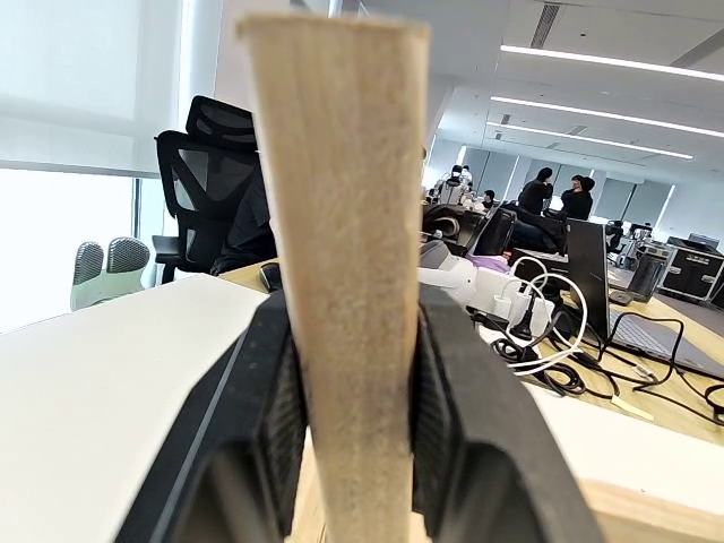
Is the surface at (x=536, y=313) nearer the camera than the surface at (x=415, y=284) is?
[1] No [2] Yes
[1]
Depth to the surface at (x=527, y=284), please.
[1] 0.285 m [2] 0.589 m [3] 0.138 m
[2]
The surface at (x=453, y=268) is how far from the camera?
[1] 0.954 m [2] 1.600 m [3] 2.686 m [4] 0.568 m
[4]
